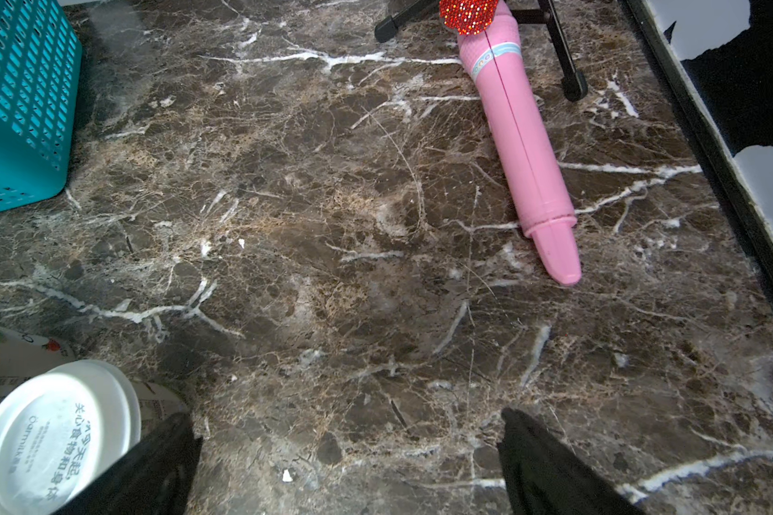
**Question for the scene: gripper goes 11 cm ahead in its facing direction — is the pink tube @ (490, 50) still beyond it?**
Yes

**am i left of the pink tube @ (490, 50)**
Yes

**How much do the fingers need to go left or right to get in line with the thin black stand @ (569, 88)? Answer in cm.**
18.8 cm right

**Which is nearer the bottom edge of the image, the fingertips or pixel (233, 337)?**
The fingertips

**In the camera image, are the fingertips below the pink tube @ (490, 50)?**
Yes

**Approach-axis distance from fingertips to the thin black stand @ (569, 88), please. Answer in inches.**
9.0 in

